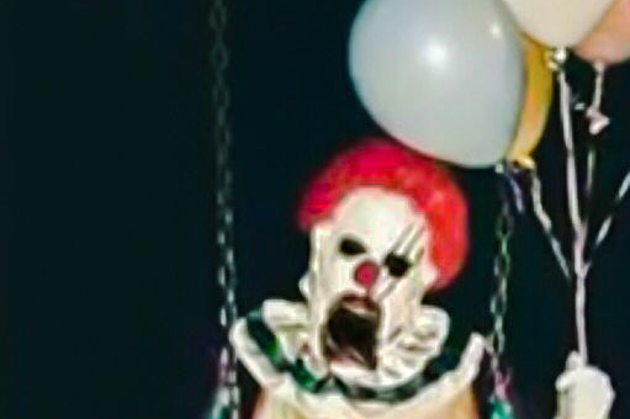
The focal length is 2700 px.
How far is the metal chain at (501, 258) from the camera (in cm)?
303.9
